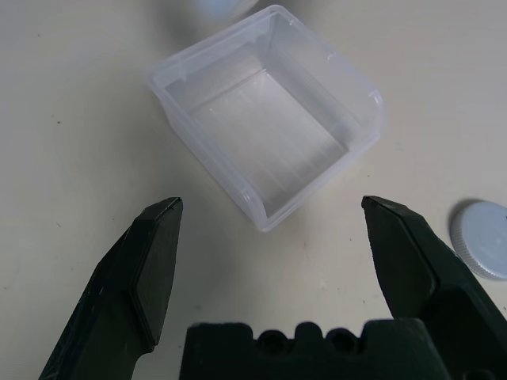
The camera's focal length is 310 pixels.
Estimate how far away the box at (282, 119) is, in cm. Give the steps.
Physical span: about 11.8 cm
Edges: (212, 36), (331, 177)
Span in pixels = sqrt((331 - 212)^2 + (177 - 36)^2) = 185 px
Distance = focal length * physical span / span in pixels = 310 * 11.8 / 185 = 19.8 cm
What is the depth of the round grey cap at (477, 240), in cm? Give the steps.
Physical span: about 4.7 cm
Edges: (477, 199), (477, 274)
Span in pixels = 274 - 199 = 75 px
Distance = focal length * physical span / span in pixels = 310 * 4.7 / 75 = 19.4 cm
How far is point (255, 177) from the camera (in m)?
0.190
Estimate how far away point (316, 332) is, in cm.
6.3
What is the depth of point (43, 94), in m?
0.204
